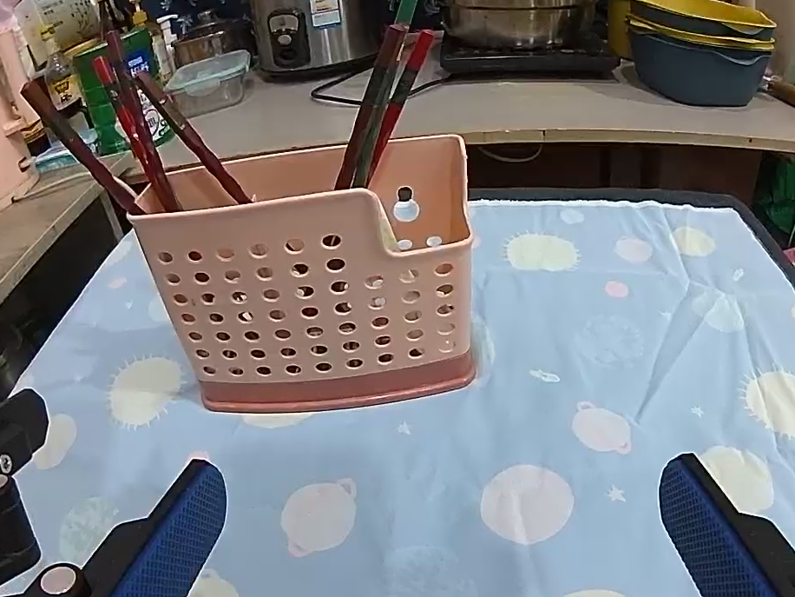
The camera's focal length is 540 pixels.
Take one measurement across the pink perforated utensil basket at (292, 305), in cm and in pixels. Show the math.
Real size ≈ 15.9 cm
Opposite edges: (294, 152), (320, 408)
Size in the image = √((320 - 294)² + (408 - 152)²) = 257 px
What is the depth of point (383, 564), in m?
0.250
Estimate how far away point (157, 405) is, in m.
0.335
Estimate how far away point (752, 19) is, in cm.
64.7
